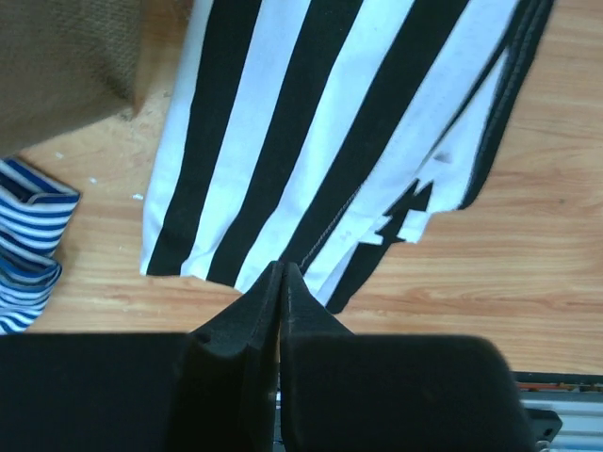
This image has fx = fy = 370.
Input: What is the depth value of the spot at (110, 66) (meters)?
Output: 0.166 metres.
Input: How far is the spot at (76, 161) from me, looking through this camera (meters)?
Output: 0.205 metres.
Input: The spot at (391, 388) and the spot at (544, 27): which of them is farther from the lens?
Output: The spot at (544, 27).
Input: The spot at (601, 310) is how far from the camera (meters)?
Output: 0.263 metres.
Input: Need depth of the spot at (447, 147) from the camera. (in meters)
Output: 0.178 metres.
